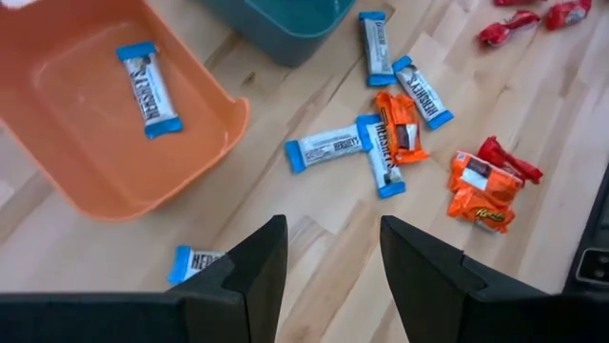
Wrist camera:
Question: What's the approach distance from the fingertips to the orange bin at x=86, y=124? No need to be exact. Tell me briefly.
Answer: 0.19 m more.

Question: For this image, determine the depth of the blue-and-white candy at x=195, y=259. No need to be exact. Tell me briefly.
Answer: Close to 0.28 m.

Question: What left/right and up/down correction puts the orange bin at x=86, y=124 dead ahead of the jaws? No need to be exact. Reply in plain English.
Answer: Needs 0.22 m left and 0.00 m up to point at the orange bin at x=86, y=124.

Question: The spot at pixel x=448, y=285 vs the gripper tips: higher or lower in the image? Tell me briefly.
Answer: In the image, the spot at pixel x=448, y=285 appears lower than the gripper tips.

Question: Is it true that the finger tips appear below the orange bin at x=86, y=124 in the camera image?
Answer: Yes.

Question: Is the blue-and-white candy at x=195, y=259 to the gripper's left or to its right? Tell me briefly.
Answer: Left for the blue-and-white candy at x=195, y=259.

